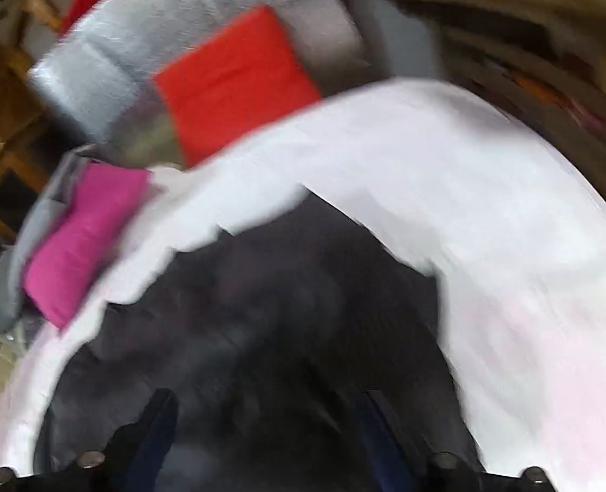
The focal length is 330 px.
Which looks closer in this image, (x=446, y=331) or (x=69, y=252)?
(x=446, y=331)

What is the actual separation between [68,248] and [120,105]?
24.81 inches

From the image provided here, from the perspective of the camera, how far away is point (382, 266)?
29.1cm

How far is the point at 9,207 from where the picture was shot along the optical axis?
87.1 centimetres

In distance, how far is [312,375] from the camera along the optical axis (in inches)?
9.38

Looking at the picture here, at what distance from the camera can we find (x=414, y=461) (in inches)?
2.73

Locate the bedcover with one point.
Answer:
(557, 302)

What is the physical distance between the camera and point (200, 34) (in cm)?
80.6

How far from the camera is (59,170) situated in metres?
0.600

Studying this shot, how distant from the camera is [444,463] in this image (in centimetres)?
6.6

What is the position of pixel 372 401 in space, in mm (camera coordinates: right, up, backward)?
(24, -49, -98)

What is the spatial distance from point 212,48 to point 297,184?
603 mm

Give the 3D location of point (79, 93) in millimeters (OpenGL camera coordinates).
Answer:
(-707, 550, -851)

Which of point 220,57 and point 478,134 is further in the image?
point 220,57

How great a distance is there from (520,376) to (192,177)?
693mm

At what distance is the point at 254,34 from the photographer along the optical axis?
2.490 feet

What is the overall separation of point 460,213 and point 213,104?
696mm

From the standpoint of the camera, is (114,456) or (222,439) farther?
(222,439)
